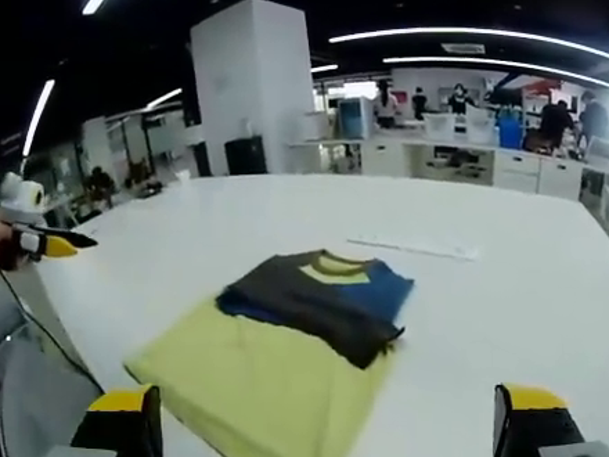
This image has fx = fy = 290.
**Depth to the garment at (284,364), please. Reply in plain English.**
Measured from the camera, the garment at (284,364) is 35.7 cm away.

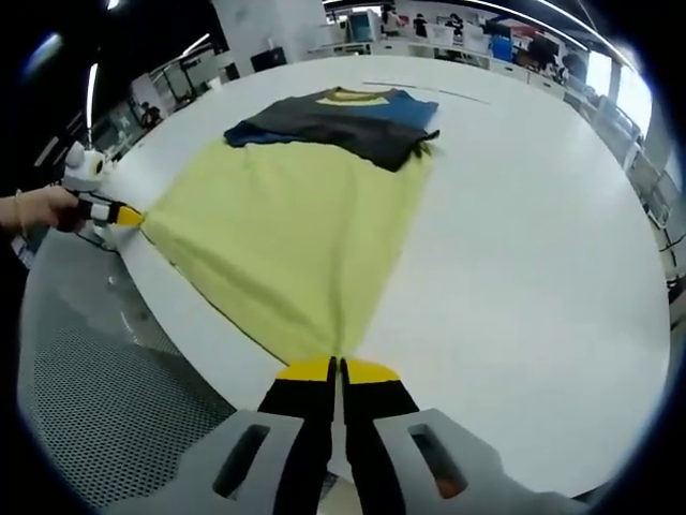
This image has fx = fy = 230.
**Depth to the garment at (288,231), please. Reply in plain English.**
Measured from the camera, the garment at (288,231) is 18.1 cm away.

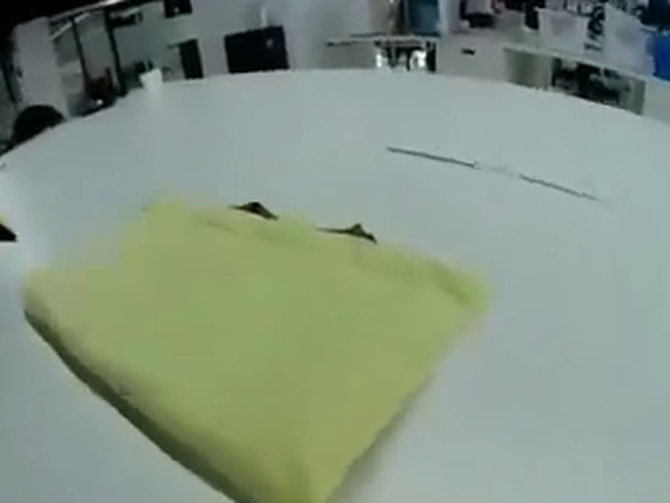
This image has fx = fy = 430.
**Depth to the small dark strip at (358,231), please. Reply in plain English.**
Measured from the camera, the small dark strip at (358,231) is 35.8 cm away.

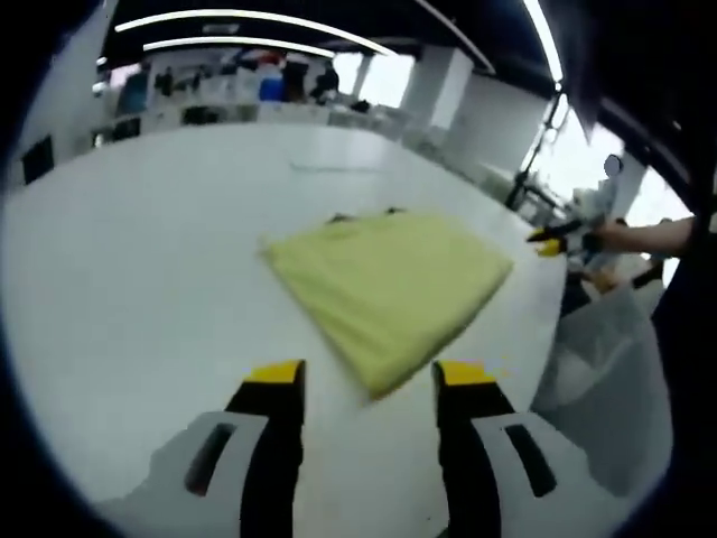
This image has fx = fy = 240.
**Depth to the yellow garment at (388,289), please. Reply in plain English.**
Measured from the camera, the yellow garment at (388,289) is 26.8 cm away.

